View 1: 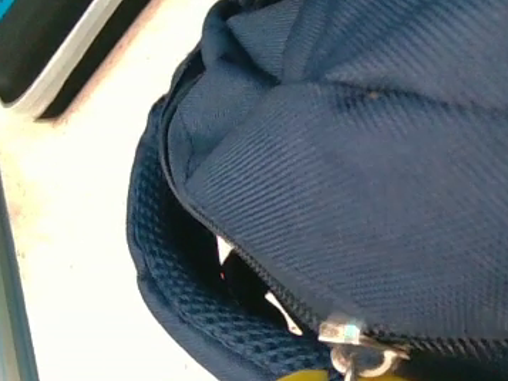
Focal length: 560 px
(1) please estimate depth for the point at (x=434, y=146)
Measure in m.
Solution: It's roughly 0.066 m from the lens.
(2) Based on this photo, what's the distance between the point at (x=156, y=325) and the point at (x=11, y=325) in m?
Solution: Somewhere around 0.110 m.
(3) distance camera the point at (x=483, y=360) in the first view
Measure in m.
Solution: 0.082 m.
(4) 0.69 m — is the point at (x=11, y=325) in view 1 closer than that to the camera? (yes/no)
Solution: yes
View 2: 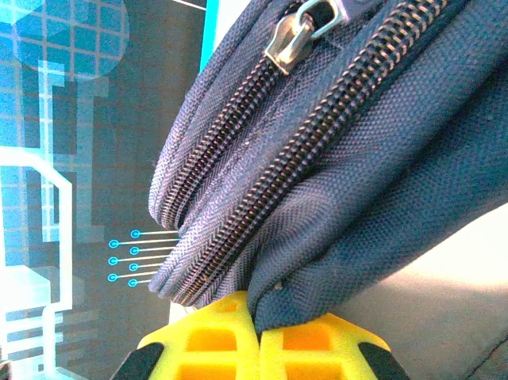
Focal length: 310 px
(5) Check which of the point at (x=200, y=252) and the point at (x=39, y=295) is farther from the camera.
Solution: The point at (x=39, y=295) lies farther out.
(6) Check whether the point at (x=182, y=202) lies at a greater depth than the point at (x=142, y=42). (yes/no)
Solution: no
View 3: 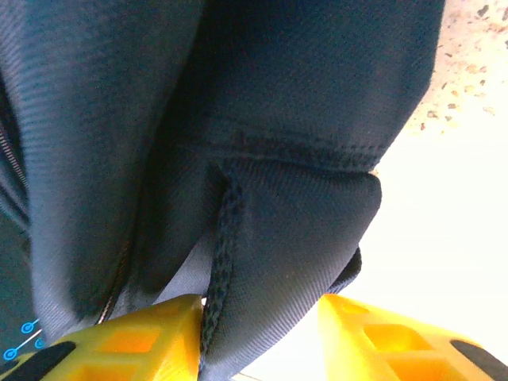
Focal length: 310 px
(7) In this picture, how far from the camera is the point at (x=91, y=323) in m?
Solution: Its depth is about 0.079 m.
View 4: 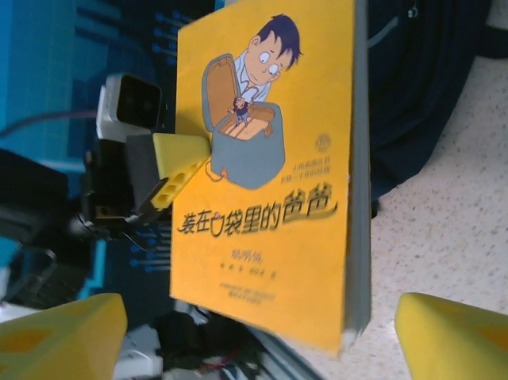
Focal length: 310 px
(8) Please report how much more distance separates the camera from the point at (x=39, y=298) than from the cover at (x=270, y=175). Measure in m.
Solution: 0.117 m, approximately.
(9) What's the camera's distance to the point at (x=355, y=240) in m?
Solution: The depth is 0.153 m.
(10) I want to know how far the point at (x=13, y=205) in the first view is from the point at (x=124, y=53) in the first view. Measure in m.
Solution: About 0.122 m.
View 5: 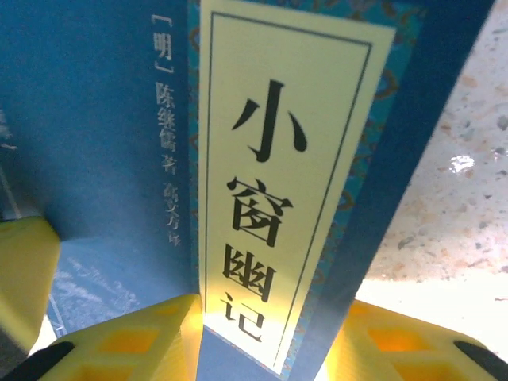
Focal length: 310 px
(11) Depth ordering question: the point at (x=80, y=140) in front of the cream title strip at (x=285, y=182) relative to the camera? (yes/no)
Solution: no
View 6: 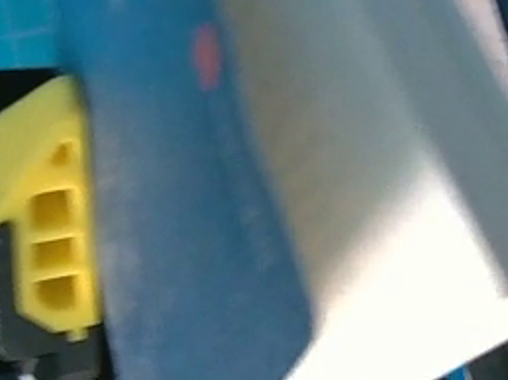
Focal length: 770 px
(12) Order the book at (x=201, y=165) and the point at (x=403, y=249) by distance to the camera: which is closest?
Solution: the point at (x=403, y=249)
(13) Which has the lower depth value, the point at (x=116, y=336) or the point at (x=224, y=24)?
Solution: Should be the point at (x=224, y=24).
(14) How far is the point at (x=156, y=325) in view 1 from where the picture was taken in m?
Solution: The camera is 0.263 m from the point at (x=156, y=325) in view 1.
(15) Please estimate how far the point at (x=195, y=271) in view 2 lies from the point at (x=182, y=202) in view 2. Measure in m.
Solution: Around 0.022 m.
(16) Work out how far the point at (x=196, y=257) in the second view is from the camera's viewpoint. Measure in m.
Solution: It's about 0.084 m away.
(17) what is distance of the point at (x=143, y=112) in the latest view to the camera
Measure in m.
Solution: I'd estimate 0.129 m.
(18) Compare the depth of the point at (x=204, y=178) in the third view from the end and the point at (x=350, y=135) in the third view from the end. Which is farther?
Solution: The point at (x=204, y=178) in the third view from the end, by depth.
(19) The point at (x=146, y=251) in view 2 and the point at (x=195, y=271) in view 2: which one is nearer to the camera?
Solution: The point at (x=195, y=271) in view 2 sits closer.
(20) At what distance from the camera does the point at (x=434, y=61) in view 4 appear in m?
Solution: 0.261 m, roughly.
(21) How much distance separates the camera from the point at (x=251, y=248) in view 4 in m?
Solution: That's 0.187 m.
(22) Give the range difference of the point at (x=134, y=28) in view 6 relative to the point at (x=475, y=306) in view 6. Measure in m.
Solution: The point at (x=134, y=28) in view 6 is farther by 0.064 m.
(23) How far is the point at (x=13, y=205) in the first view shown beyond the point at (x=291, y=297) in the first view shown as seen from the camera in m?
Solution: It's 0.286 m deeper.
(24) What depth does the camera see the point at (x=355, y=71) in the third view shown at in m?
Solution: The point at (x=355, y=71) in the third view shown sits about 0.068 m away.
